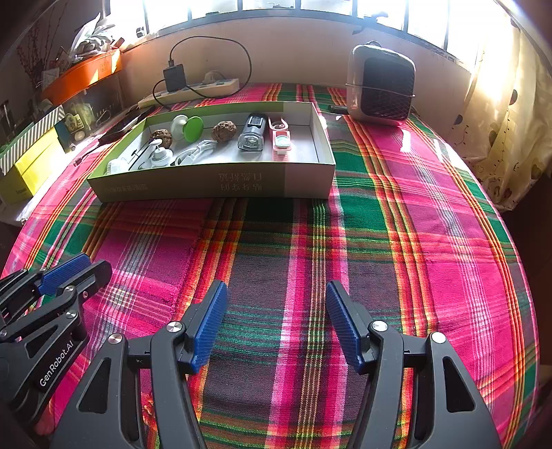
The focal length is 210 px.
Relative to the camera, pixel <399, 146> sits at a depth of 24.5cm.
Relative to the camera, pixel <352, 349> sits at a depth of 6.9cm.
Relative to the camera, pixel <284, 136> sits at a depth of 19.4cm.
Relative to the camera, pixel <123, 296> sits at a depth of 11.8cm.
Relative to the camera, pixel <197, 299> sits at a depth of 12.0cm.
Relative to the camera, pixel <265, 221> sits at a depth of 15.7cm.
